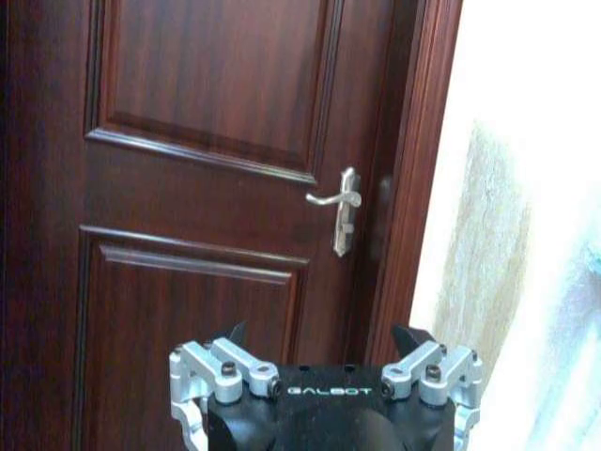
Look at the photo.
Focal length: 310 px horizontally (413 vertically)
distance camera the silver handle
Roughly is fine. If it isn't there, say unknown. -> ~653 mm
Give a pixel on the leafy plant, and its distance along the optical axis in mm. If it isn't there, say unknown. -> unknown
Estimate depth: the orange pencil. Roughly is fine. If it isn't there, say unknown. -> unknown
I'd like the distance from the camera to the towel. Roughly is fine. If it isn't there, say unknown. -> unknown
The spot at pixel column 88, row 317 is how far from the camera? Roughly is fine. -> ~587 mm
